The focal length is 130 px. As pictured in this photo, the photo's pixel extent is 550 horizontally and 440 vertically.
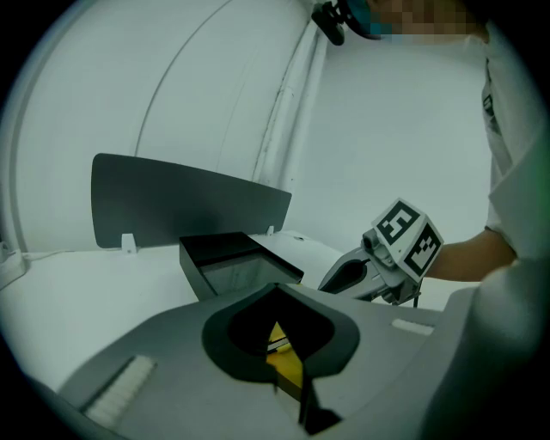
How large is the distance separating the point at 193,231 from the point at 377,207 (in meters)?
0.910

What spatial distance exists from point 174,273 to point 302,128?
93.2 cm

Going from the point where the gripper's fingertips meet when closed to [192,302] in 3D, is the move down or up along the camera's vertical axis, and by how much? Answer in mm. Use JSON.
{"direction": "down", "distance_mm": 112}

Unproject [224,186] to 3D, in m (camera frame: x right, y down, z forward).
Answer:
(-0.173, -0.113, 0.417)

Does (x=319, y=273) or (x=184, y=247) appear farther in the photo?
(x=319, y=273)

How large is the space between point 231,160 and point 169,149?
0.258 m

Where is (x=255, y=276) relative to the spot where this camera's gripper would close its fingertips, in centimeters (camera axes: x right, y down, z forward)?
(-5.1, 6.8, 15.4)

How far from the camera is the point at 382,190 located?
0.617 m

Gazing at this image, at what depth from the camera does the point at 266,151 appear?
577 mm

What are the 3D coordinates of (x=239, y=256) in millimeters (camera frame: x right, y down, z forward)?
(-91, 92, 314)

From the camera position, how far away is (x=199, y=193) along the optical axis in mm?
360

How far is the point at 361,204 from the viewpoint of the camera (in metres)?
0.689

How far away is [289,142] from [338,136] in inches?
12.79

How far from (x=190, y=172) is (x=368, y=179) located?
0.864m

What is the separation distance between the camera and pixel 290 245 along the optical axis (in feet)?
2.172

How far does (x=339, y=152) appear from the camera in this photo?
0.717m

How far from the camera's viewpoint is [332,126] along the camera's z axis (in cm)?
71.7

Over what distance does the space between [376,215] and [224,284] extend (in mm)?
824

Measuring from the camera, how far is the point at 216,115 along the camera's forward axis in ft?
1.311

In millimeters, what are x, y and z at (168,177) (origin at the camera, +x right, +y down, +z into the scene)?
(-282, -112, 274)

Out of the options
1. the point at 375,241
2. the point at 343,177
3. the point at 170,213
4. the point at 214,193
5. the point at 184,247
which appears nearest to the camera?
the point at 375,241

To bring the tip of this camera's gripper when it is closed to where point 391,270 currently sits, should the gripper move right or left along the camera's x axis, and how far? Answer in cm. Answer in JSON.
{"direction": "right", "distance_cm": 13.8}

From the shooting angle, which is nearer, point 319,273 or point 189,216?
point 189,216

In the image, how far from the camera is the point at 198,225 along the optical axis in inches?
15.63

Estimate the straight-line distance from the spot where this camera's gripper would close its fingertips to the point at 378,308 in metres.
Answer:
0.078

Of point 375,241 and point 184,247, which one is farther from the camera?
point 184,247

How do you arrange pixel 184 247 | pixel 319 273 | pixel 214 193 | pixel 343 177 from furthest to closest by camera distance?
pixel 343 177 > pixel 319 273 > pixel 214 193 > pixel 184 247
